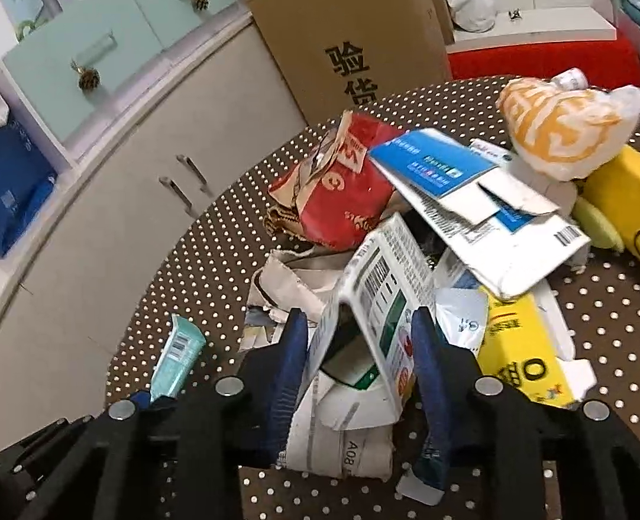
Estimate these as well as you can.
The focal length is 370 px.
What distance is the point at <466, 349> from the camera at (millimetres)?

I'd estimate 89 mm.

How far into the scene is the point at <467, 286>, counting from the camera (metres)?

Depth: 0.150 m.

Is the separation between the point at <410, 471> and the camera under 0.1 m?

No.

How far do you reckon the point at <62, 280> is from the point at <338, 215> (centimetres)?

Estimated: 55.1 cm.

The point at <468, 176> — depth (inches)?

6.4 in, roughly.

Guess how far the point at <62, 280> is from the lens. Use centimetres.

Around 51.8 cm.

